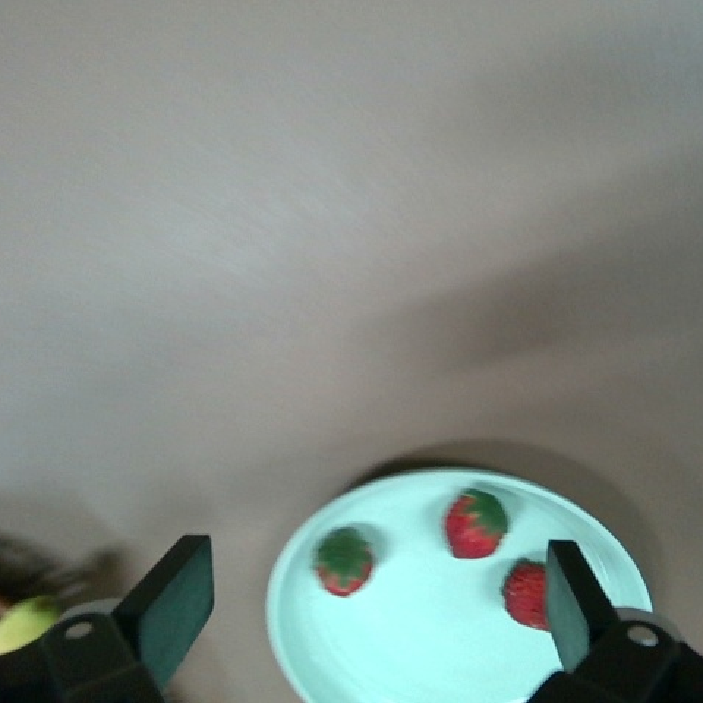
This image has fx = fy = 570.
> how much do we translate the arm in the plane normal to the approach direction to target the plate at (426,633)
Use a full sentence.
Aiming the tool tip at the plate without moving forward requires 2 centimeters to the right and 11 centimeters down.
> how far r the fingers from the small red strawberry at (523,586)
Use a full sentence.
The small red strawberry at (523,586) sits 14 centimeters from the gripper's fingertips.
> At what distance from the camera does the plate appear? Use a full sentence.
From where the picture was taken, the plate is about 32 centimeters away.
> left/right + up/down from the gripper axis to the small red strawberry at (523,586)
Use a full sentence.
It's 6 centimeters to the right and 6 centimeters down in the gripper's frame.
